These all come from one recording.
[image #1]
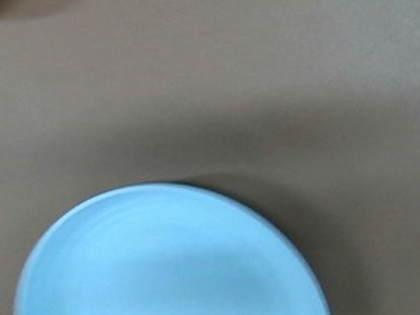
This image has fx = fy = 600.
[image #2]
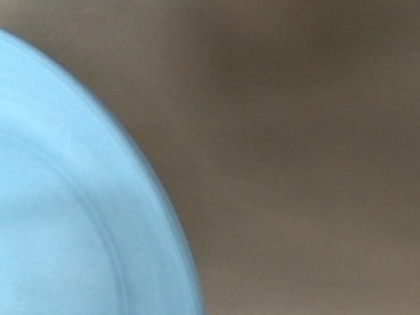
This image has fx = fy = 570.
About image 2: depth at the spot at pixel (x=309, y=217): 33.2 cm
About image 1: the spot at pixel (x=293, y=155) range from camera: 35.6 cm
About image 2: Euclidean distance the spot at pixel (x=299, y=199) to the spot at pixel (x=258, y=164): 3.2 cm
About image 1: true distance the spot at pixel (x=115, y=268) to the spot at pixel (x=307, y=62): 17.4 cm
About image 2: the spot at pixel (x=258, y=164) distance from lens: 32.9 cm
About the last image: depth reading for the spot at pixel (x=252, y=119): 31.9 cm
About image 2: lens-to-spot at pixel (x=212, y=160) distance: 34.0 cm
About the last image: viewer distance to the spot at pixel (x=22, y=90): 20.0 cm
